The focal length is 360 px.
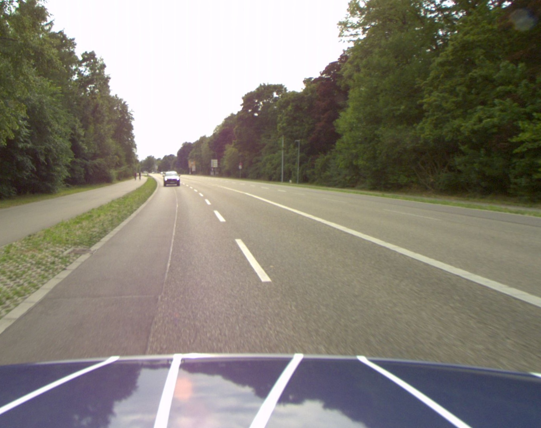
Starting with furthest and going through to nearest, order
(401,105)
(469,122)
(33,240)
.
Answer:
(401,105), (469,122), (33,240)

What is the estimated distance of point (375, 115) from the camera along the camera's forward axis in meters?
28.4

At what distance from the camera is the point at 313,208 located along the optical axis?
49.5 ft

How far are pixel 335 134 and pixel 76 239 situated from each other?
35209mm

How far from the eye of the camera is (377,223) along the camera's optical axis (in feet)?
37.2

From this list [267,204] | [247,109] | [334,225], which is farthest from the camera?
[247,109]

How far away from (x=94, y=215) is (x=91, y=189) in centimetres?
1949

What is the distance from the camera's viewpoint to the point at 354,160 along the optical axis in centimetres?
3426

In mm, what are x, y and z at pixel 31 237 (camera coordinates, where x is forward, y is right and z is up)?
(8109, -6098, -686)

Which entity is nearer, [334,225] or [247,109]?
[334,225]

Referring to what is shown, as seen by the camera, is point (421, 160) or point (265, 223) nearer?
point (265, 223)

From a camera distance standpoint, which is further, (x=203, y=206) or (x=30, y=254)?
(x=203, y=206)

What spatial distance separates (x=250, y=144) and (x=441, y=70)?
58.7 metres

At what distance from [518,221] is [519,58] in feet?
38.5

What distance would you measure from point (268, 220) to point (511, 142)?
43.3 feet

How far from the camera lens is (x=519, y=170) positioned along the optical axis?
19.4 meters

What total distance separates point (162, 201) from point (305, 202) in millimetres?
7910

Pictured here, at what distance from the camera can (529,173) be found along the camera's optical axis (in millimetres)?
20343

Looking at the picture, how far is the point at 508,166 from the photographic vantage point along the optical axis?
2043 centimetres

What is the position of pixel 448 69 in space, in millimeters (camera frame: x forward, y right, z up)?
(22375, 9459, 8135)

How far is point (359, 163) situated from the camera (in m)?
30.2

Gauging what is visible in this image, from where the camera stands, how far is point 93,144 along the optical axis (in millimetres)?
34132

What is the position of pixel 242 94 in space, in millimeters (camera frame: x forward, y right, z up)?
(70173, -5883, 23705)
